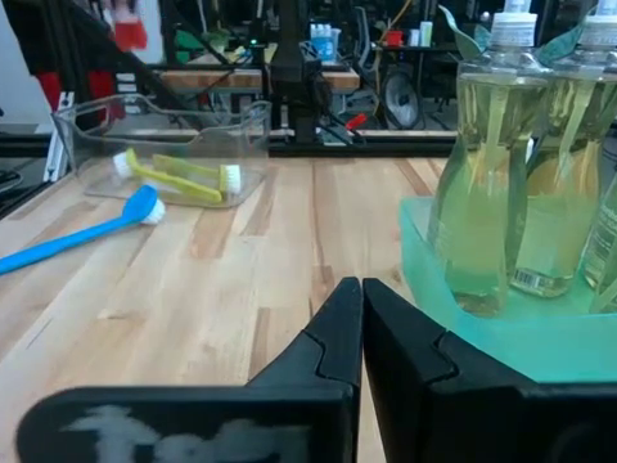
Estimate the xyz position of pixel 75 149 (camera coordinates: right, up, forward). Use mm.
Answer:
(-297, 104, 549)

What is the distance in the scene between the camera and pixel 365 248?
44.8 centimetres

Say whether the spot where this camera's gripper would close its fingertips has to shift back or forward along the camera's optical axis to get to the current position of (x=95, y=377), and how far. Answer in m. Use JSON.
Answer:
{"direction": "forward", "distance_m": 0.185}

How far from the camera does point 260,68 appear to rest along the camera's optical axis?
175.8 centimetres

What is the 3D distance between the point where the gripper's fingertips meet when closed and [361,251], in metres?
0.339

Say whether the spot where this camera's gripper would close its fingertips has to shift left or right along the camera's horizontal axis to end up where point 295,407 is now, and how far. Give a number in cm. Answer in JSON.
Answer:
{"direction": "left", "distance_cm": 1.7}

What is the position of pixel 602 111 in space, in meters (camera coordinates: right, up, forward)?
(0.218, 0.089, 0.297)

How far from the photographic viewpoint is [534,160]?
321mm

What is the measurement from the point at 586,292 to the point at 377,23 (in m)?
5.033

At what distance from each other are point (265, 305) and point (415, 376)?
310mm

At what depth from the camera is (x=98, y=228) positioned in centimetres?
46.1

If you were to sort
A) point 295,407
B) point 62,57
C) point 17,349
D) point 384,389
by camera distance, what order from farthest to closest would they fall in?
point 62,57 → point 17,349 → point 384,389 → point 295,407

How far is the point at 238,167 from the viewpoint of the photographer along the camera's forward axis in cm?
51.7

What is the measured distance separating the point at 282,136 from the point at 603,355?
1.990 ft

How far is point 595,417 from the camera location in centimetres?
3.3

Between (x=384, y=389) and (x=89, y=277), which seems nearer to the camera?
(x=384, y=389)

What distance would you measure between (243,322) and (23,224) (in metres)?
0.328

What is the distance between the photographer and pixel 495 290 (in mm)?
314

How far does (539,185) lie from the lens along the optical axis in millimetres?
321

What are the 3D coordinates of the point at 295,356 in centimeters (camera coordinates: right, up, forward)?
(-0.2, -2.0, 6.6)

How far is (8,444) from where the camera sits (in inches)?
9.85

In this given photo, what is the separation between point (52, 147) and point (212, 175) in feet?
0.993

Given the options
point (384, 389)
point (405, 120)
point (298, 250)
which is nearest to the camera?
point (384, 389)

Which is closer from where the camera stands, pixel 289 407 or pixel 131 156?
pixel 289 407

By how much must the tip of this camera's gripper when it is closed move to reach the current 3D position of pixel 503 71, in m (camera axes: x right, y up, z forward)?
(0.109, 0.122, 0.154)

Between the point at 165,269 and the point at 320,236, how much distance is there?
168 millimetres

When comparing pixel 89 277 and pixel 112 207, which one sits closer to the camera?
pixel 89 277
